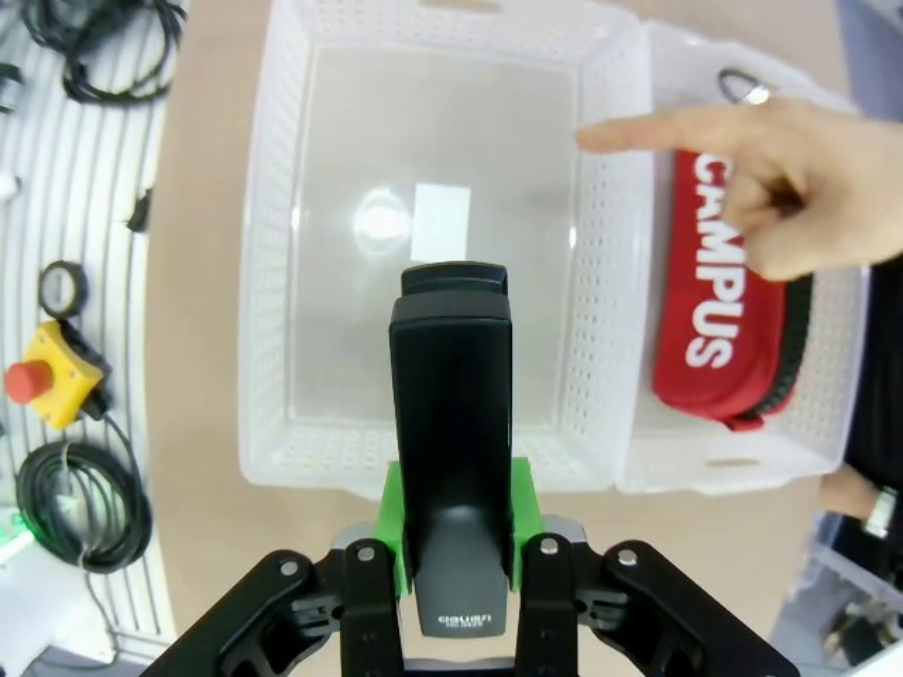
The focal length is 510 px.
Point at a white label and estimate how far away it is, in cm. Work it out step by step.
Position in the image: (440, 205)
Opposite edges: (414, 222), (467, 225)
Apparent size = √((467 − 414)² + (225 − 222)²) = 53 px
Physical size ≈ 3.5 cm
Depth = focal length × physical size / apparent size = 510 × 3.5 / 53 = 33.7 cm
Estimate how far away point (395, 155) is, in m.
0.316
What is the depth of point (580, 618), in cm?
10.1
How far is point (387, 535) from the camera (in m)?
0.112
